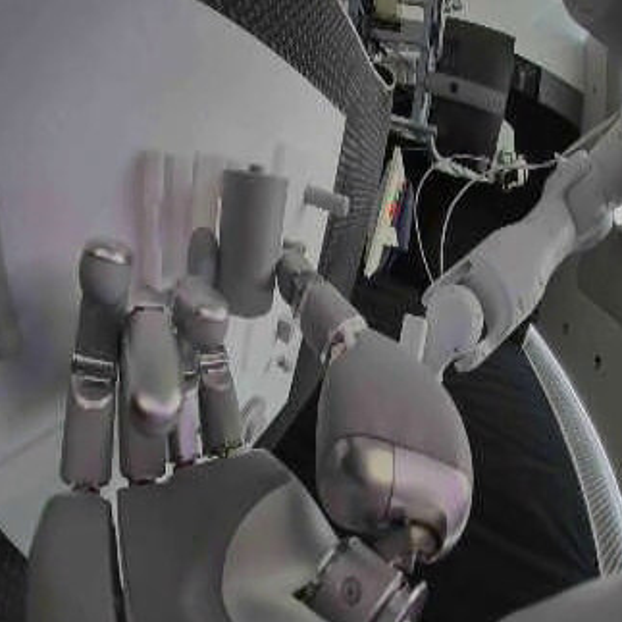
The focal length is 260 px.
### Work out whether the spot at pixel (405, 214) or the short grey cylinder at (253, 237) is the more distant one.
spot at pixel (405, 214)

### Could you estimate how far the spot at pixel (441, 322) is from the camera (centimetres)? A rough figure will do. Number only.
32

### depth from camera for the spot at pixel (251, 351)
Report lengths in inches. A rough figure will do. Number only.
10

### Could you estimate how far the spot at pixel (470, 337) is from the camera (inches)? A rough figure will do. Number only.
12

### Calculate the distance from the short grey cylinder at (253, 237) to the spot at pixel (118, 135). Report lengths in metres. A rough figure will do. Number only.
0.07

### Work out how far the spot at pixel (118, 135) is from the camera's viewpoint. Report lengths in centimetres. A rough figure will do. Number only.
8

